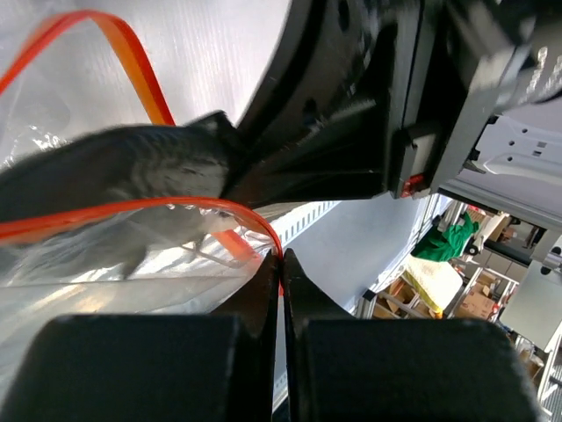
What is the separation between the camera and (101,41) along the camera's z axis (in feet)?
0.63

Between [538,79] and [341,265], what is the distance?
1.839ft

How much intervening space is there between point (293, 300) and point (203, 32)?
8.34 inches

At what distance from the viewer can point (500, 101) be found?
10.3 centimetres

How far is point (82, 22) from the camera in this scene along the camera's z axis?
18.2 centimetres

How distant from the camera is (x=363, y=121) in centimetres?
12.3

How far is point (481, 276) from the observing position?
422.2 cm

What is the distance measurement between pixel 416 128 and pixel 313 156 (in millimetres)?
40

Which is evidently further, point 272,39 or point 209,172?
point 272,39

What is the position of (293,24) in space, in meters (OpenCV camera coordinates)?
(0.003, -0.063, 0.117)

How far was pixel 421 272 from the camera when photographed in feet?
5.93

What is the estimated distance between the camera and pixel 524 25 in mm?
86

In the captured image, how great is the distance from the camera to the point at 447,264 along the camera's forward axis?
1.93m

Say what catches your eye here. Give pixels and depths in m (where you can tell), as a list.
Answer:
- zipper strip [176,201]
- fish [123,168]: 0.115 m

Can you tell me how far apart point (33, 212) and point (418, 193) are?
141mm

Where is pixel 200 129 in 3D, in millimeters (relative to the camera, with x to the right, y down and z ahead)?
(-33, -31, 135)

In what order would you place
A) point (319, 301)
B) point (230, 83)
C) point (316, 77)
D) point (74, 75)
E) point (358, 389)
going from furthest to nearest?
point (230, 83) → point (74, 75) → point (316, 77) → point (319, 301) → point (358, 389)

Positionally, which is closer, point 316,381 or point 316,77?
point 316,381
